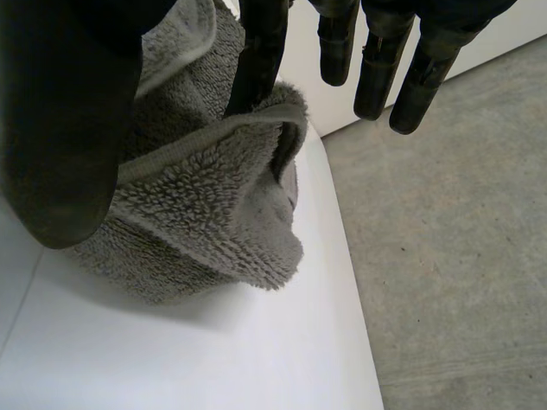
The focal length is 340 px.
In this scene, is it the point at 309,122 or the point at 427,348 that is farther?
the point at 309,122

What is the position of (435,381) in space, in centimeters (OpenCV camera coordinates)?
(24.1, 26.4, 50.8)

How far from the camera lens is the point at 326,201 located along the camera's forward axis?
69.8 centimetres

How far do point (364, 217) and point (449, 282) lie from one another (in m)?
0.205

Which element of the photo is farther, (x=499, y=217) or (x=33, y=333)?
(x=499, y=217)

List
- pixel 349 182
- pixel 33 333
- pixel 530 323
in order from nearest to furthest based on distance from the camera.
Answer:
pixel 33 333 → pixel 530 323 → pixel 349 182

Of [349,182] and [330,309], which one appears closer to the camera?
[330,309]

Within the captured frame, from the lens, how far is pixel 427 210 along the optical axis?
64.7cm

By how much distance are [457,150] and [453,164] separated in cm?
3.3

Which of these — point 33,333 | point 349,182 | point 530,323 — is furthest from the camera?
point 349,182

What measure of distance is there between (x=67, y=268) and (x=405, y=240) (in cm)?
59.6

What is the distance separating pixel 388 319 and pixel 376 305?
31mm

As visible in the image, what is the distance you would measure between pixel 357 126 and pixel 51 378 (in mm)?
818

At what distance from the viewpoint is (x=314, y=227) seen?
0.583 meters

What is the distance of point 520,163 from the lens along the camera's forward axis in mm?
602

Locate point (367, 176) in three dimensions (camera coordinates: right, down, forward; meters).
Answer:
(0.209, -0.062, 0.758)

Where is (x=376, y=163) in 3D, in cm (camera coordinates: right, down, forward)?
(22.9, -9.2, 76.2)

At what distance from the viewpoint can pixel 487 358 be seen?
1.609 feet

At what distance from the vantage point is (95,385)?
145 millimetres

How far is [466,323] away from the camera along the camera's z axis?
525 mm

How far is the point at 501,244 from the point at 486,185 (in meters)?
0.116

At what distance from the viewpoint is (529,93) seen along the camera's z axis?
0.657 metres

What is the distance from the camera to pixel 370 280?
636 mm
